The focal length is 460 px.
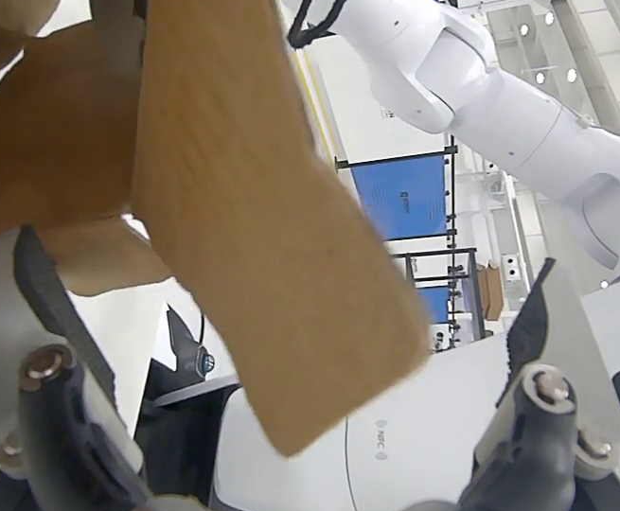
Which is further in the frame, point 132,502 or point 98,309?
point 98,309

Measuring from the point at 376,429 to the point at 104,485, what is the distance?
0.436m

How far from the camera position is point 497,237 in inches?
203.19

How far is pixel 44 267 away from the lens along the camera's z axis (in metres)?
0.100

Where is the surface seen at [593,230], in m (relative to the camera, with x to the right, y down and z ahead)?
(0.319, -0.028, 0.501)

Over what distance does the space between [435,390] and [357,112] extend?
356.2 centimetres

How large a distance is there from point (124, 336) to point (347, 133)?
3.688 m

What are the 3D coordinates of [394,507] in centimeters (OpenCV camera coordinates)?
(8.2, 24.4, 44.0)

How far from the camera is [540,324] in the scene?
3.99 inches

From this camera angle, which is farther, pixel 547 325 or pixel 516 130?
pixel 516 130

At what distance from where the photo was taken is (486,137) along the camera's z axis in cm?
46.7

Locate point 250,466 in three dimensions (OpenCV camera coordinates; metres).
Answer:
(-0.070, 0.246, 0.532)

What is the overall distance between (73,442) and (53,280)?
4.1 cm

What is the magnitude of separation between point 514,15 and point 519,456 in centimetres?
657.5

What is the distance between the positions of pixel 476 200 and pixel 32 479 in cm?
553.9

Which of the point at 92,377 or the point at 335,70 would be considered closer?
the point at 92,377

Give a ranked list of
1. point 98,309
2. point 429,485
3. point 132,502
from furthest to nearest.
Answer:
1. point 429,485
2. point 98,309
3. point 132,502

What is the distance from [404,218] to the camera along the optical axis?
4.114 m

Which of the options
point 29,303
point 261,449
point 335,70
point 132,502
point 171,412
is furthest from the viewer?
point 335,70

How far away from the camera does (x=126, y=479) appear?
0.073 metres

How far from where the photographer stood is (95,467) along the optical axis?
71mm

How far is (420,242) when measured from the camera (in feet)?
13.737

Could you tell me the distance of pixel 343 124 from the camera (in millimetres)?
3837
